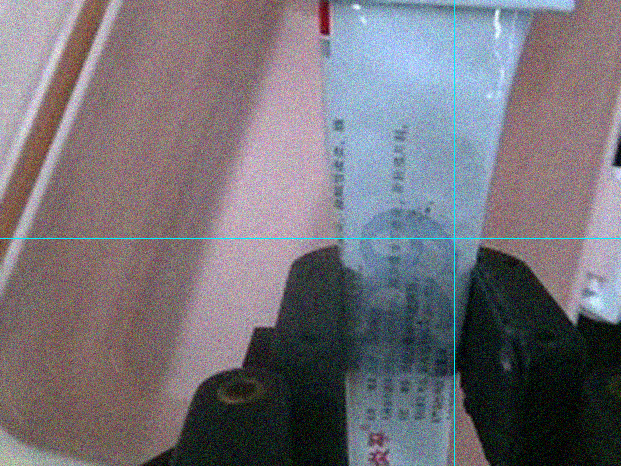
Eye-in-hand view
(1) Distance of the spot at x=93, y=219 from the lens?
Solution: 0.217m.
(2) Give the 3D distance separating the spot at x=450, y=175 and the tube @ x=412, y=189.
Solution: 0.006m.
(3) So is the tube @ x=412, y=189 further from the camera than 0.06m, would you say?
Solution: Yes.
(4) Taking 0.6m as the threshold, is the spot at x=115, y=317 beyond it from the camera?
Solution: No.
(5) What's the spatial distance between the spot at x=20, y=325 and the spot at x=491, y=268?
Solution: 0.139m.
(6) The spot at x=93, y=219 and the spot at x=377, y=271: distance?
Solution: 0.150m.
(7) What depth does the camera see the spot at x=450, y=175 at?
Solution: 0.088m.
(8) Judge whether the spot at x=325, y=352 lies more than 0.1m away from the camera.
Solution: No.
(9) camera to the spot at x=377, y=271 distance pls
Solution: 0.095m.
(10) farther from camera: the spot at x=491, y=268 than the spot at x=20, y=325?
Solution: No.
